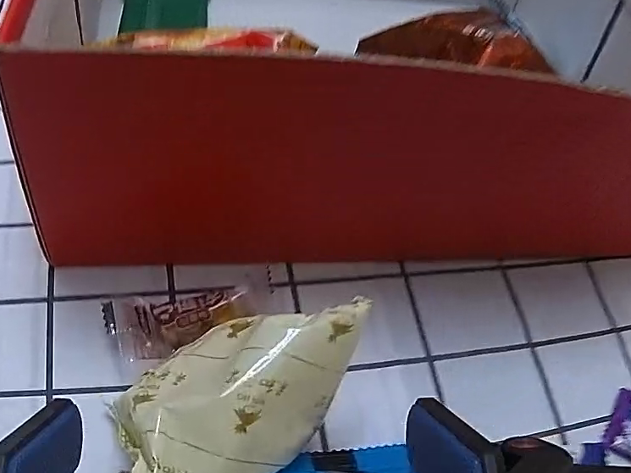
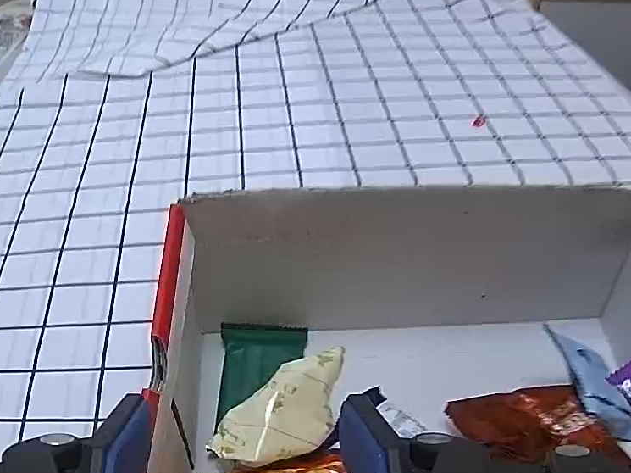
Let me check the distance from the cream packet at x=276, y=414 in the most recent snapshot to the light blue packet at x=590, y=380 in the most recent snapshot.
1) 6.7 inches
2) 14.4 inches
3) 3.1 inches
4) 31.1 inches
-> 1
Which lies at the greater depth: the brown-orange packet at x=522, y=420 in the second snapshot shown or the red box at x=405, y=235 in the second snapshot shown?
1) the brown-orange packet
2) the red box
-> 2
